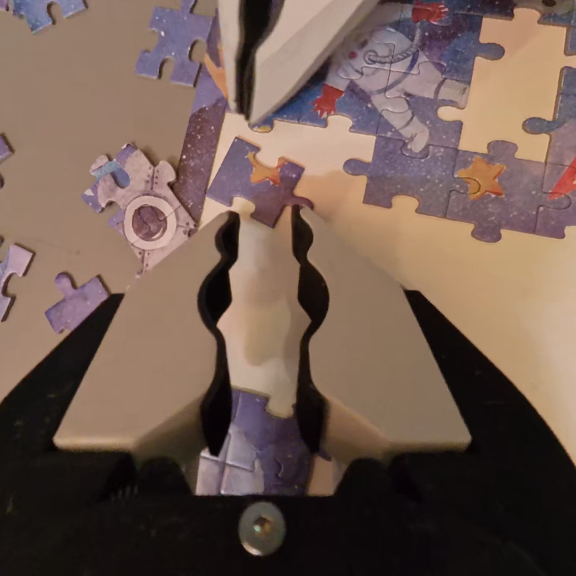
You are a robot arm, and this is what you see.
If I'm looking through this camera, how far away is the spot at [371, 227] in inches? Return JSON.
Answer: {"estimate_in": 6.1}
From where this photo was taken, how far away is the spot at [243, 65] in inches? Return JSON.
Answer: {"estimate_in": 4.9}
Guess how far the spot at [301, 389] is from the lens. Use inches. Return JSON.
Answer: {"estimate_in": 3.3}
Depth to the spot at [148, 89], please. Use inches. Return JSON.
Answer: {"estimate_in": 6.4}
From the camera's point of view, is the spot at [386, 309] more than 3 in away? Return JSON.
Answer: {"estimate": true}
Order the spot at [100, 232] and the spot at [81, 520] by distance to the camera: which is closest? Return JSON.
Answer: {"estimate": "spot at [81, 520]"}
